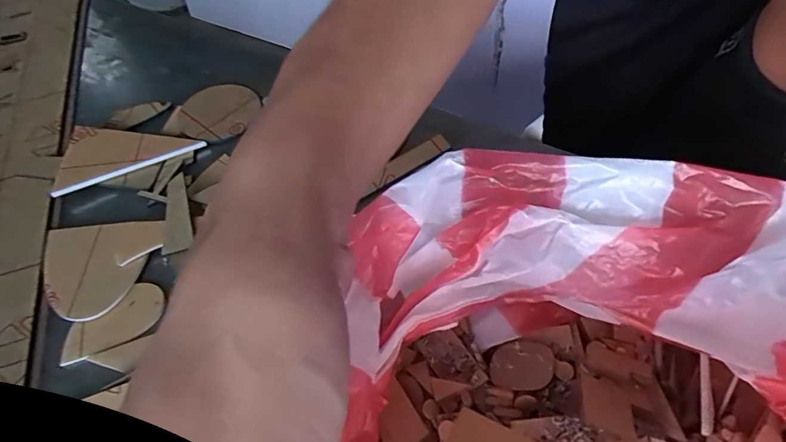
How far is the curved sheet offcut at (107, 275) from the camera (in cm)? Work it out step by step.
Endpoints: (45, 246), (162, 246)
Real size ~ 8.2 cm
Size in the image = 162 - 45 = 117 px
Focal length ~ 460 px
Depth = focal length * real size / size in the image = 460 * 8.2 / 117 = 32.2 cm
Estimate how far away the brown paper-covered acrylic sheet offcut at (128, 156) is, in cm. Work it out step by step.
Endpoints: (49, 194), (205, 142)
Real size ~ 13.8 cm
Size in the image = sqrt((205 - 49)**2 + (194 - 142)**2) = 164 px
Depth = focal length * real size / size in the image = 460 * 13.8 / 164 = 38.7 cm
